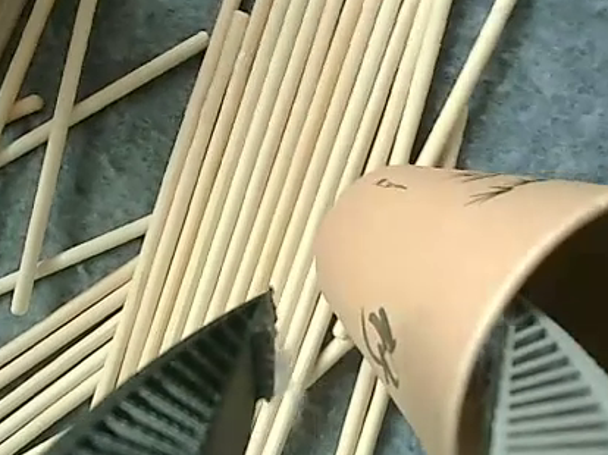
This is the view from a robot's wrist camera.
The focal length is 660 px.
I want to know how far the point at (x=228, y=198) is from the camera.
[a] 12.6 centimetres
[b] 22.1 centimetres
b
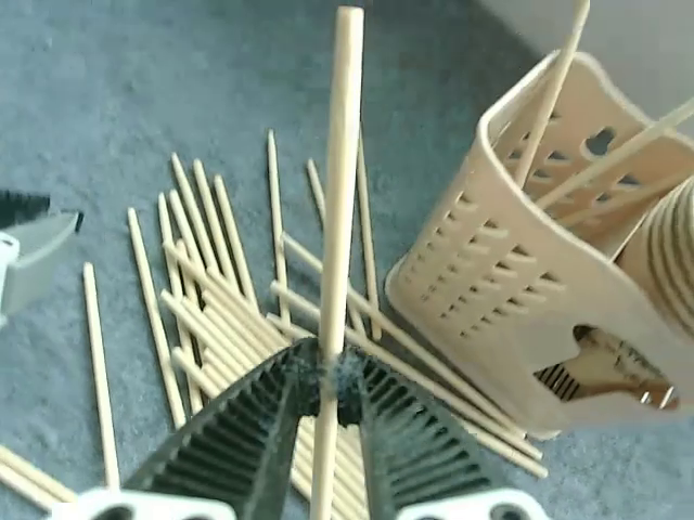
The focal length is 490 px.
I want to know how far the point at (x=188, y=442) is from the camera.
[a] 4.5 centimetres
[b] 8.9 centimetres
b
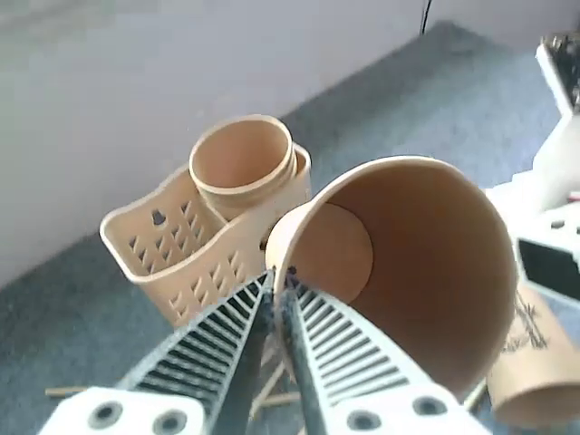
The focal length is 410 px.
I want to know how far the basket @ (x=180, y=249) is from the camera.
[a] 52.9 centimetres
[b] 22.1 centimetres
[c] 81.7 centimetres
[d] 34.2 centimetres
d
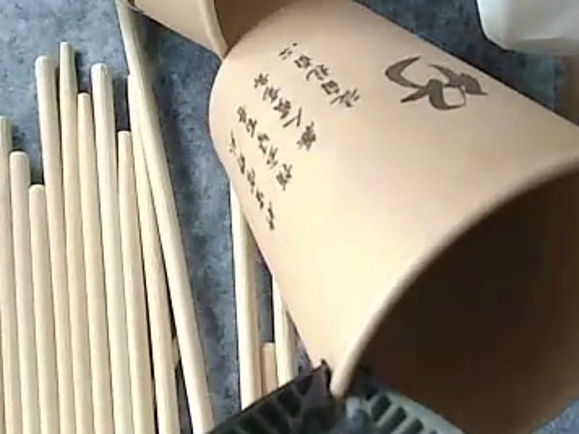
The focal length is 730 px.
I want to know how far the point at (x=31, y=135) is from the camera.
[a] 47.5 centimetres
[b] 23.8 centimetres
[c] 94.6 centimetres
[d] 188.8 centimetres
b
